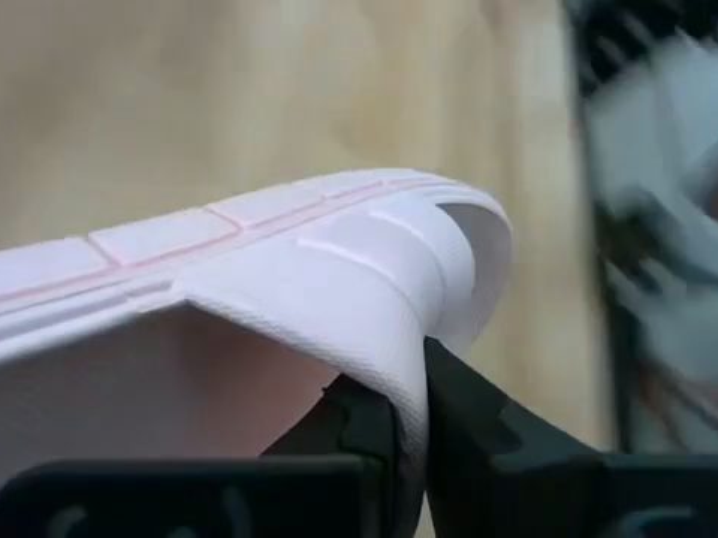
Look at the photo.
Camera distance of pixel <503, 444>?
~6.1 centimetres.
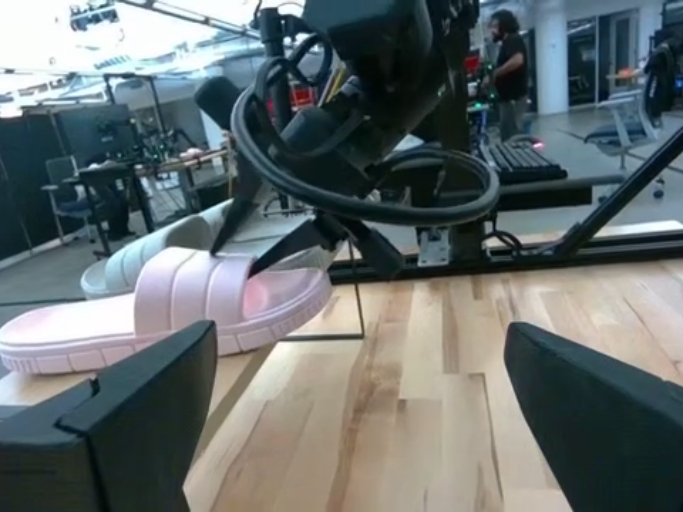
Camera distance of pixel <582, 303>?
~57.4 centimetres.
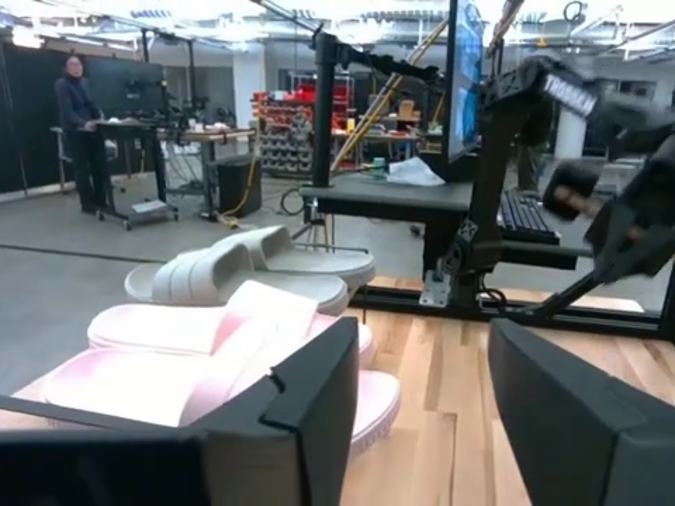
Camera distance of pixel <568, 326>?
~73.5 centimetres.
